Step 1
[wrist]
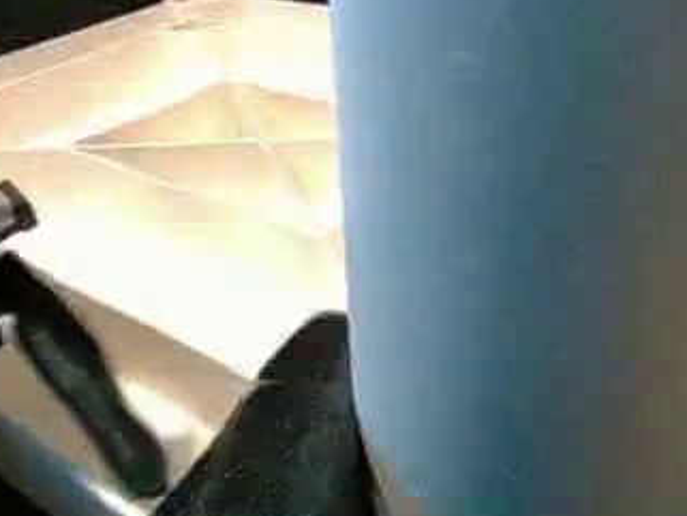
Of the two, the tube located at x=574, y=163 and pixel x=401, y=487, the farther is pixel x=401, y=487.
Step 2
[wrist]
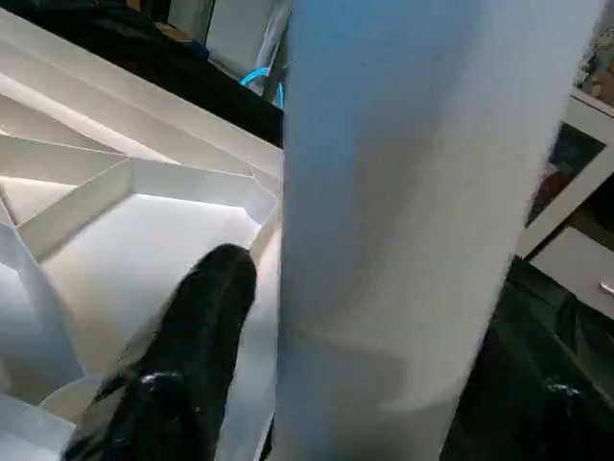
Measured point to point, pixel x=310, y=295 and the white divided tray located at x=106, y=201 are 236 mm apart.
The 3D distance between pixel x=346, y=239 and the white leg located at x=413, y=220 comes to 11 mm.
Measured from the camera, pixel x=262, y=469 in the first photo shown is 75 mm away.
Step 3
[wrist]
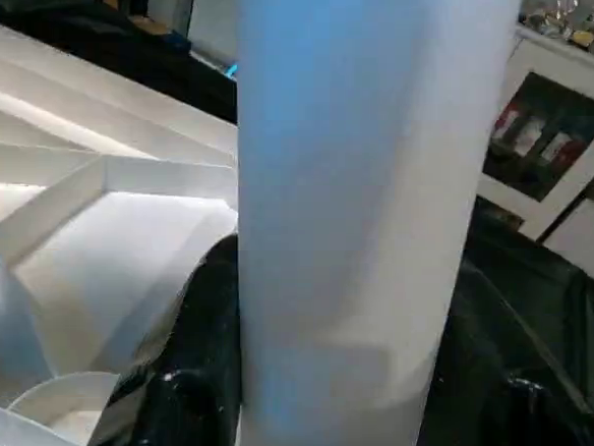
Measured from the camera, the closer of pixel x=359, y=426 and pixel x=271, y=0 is pixel x=271, y=0.
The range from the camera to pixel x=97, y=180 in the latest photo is 293 mm.
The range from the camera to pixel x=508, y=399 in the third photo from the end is 66 mm.
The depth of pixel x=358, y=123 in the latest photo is 58 mm.
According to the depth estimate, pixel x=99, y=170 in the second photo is 278 mm from the camera.
